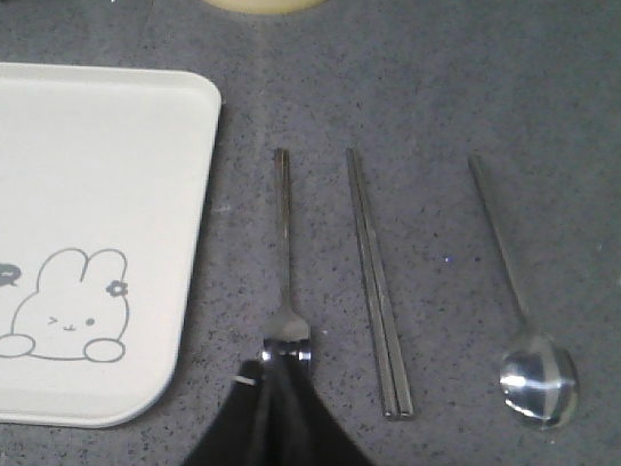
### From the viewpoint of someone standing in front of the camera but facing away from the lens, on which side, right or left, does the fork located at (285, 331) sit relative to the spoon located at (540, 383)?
left

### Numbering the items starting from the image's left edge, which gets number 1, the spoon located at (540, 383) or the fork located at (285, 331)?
the fork

